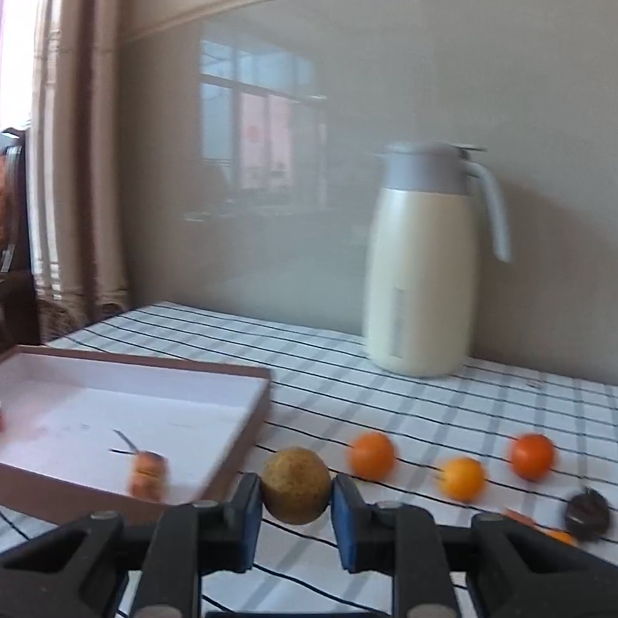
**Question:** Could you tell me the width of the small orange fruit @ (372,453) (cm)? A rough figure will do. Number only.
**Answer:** 4

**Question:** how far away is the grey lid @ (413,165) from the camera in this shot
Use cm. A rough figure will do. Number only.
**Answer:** 47

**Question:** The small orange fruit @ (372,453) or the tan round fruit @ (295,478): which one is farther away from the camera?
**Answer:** small orange fruit

